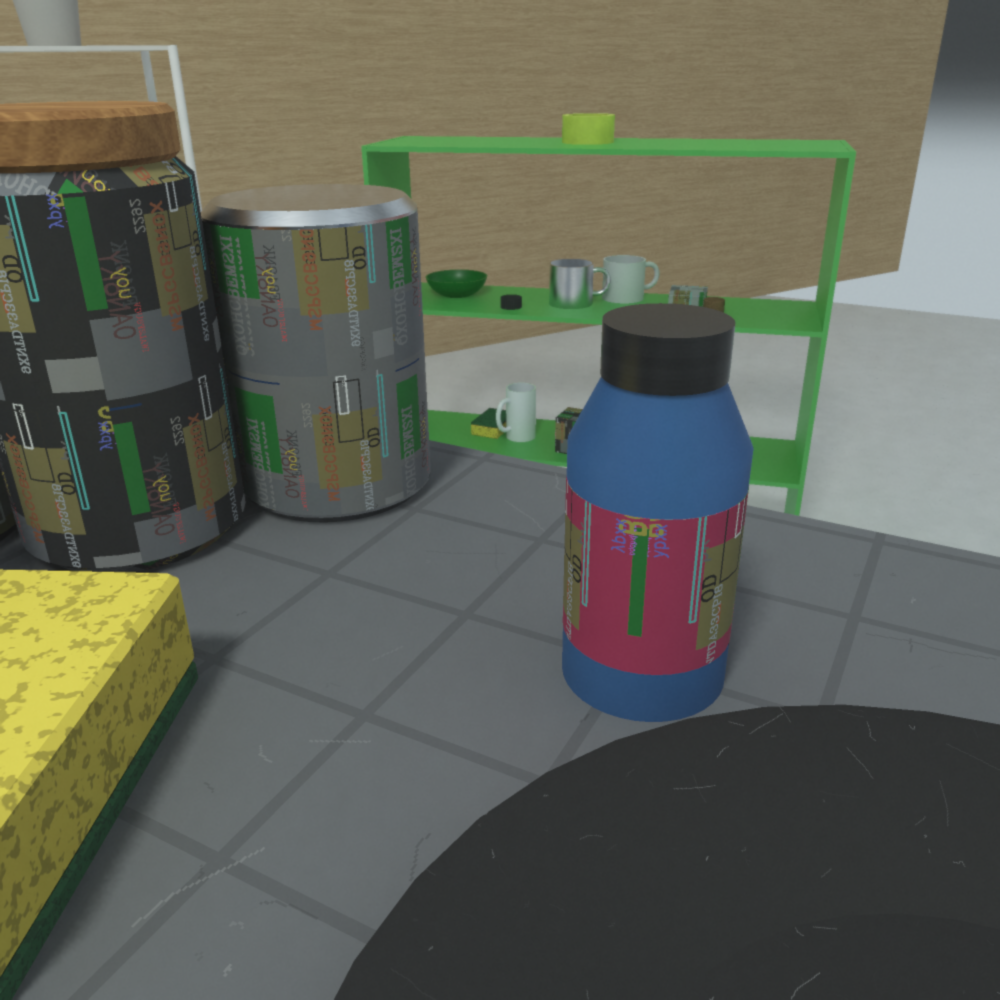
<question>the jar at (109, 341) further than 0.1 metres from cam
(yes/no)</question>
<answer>yes</answer>
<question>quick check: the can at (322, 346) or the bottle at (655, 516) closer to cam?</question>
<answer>the bottle</answer>
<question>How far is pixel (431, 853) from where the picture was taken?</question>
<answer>about 0.191 metres</answer>
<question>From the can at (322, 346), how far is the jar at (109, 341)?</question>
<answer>about 0.065 metres</answer>
